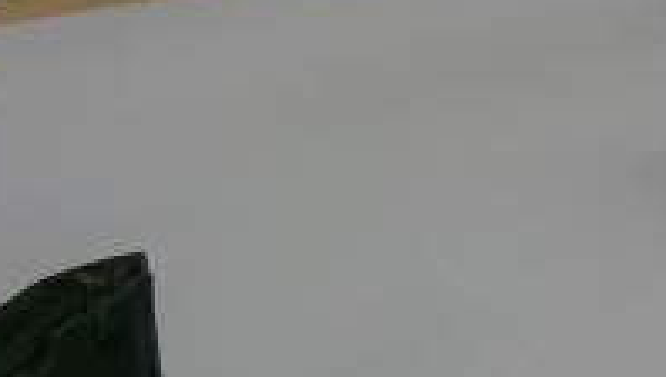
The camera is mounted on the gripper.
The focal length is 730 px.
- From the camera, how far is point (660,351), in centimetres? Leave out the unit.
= 19.3
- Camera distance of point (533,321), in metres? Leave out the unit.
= 0.207
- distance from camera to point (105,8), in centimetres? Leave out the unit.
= 44.6
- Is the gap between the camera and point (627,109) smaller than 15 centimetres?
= No.
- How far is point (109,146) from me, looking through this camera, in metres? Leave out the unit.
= 0.299
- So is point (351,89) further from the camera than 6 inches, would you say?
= Yes.
